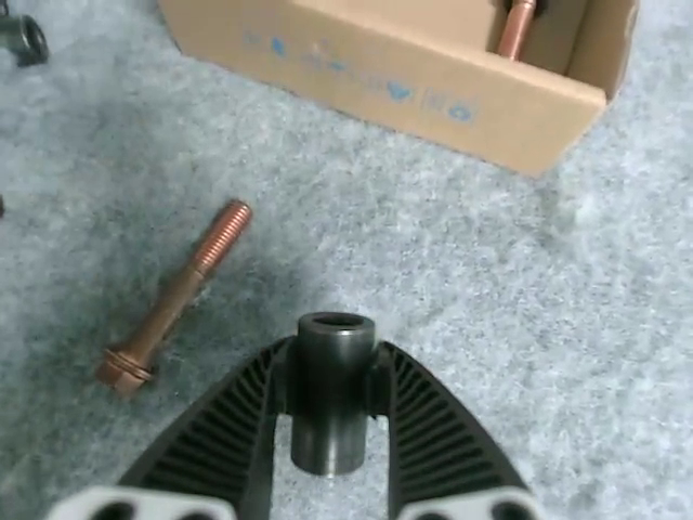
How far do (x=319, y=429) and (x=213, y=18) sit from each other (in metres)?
0.139

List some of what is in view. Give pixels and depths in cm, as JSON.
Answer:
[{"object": "sleeve", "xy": [330, 417], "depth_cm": 11.6}]

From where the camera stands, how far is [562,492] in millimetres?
160

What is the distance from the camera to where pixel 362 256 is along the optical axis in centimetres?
17.7

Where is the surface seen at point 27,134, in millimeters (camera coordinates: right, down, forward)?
(-124, -47, 184)

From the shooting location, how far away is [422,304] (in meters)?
0.174

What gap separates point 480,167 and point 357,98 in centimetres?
5.4

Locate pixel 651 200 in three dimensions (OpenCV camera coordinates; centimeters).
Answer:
(11.3, -2.3, 19.0)

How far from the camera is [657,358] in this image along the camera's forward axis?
173mm

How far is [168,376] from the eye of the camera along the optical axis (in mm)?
163

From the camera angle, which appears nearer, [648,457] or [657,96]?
[648,457]

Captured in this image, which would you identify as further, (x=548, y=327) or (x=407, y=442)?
(x=548, y=327)

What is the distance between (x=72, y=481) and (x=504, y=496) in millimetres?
142

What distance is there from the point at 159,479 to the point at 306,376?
0.145 ft

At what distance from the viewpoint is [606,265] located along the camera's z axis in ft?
0.594

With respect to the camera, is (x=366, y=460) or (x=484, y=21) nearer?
(x=366, y=460)

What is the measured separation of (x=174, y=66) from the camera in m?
0.194

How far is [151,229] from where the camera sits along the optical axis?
0.580ft
